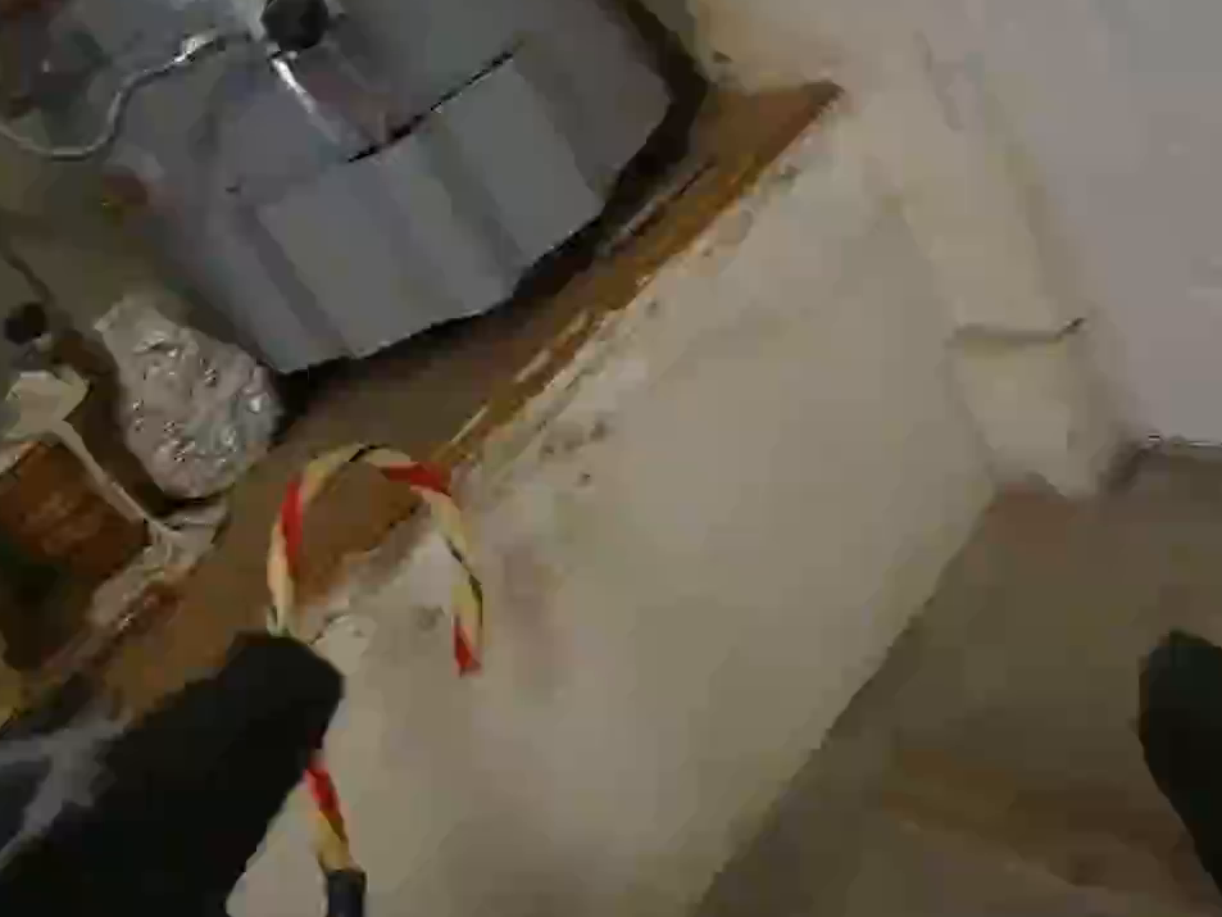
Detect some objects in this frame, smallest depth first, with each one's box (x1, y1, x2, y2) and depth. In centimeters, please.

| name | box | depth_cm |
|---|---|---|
| gray vented metal panel | [235, 51, 608, 360] | 116.5 |
| silver foil object | [91, 291, 281, 501] | 124.4 |

